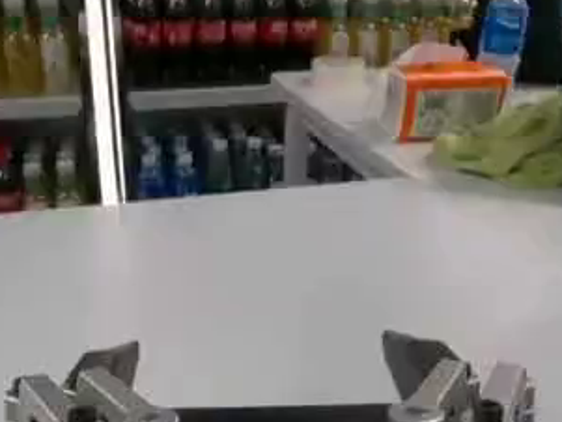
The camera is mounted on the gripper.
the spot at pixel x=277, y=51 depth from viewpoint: 139 centimetres
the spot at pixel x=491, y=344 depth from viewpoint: 43 centimetres
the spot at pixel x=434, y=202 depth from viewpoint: 66 centimetres
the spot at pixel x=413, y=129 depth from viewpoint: 84 centimetres
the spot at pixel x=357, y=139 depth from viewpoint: 86 centimetres
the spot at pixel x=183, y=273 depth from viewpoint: 50 centimetres
